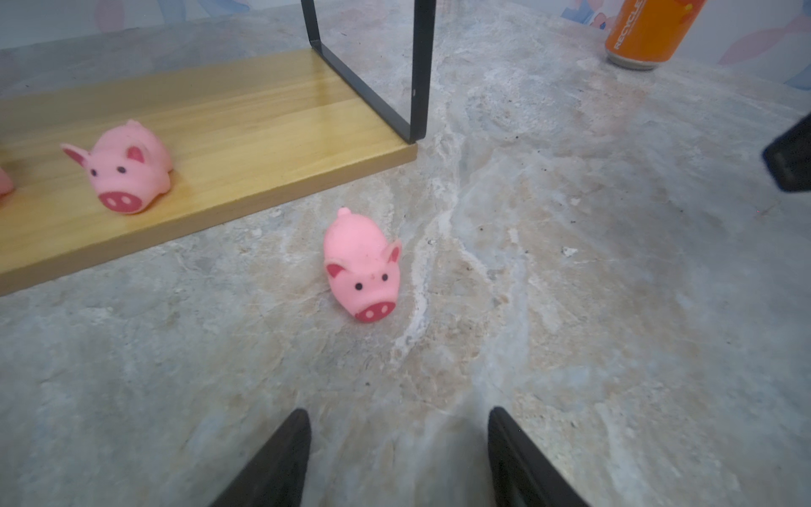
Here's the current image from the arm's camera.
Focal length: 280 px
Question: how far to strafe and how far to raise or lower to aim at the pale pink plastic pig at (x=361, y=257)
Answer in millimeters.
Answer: Left: 14 mm, up: 36 mm

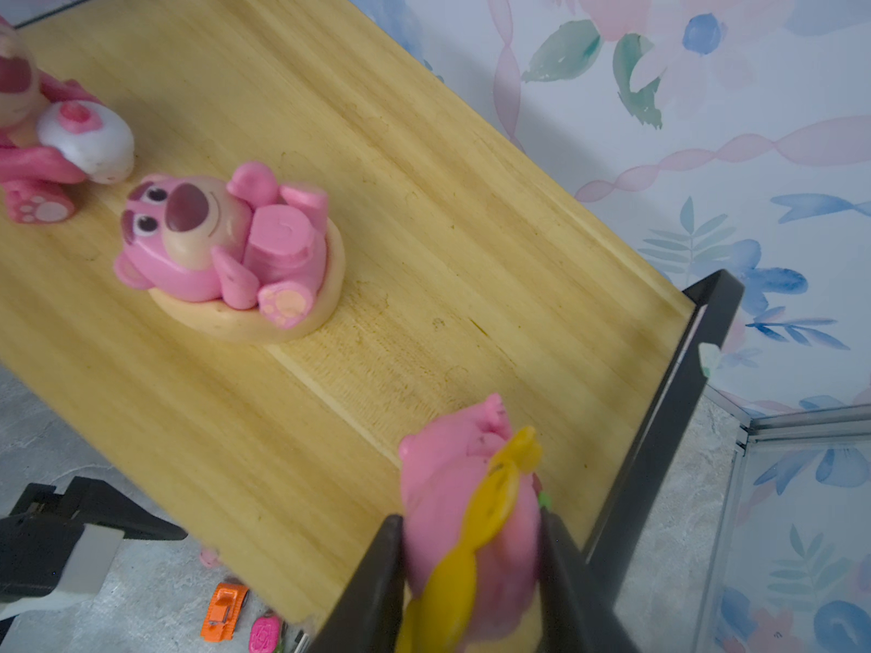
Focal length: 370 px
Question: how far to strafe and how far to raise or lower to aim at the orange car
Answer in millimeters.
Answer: Left: 232 mm, down: 294 mm

